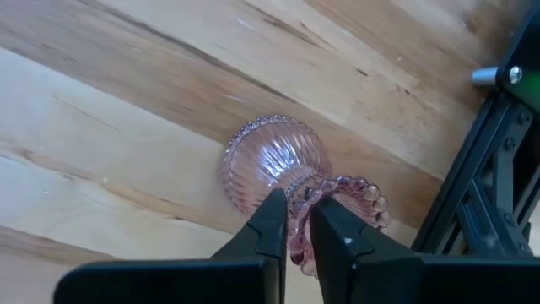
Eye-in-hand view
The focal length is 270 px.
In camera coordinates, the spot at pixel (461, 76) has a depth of 0.209 metres.
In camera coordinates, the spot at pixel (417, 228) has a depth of 0.226 metres.
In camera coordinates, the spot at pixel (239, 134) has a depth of 0.174 metres.
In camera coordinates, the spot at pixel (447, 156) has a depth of 0.220 metres.
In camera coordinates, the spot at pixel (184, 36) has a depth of 0.158 metres.
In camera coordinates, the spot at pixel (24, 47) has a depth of 0.140 metres.
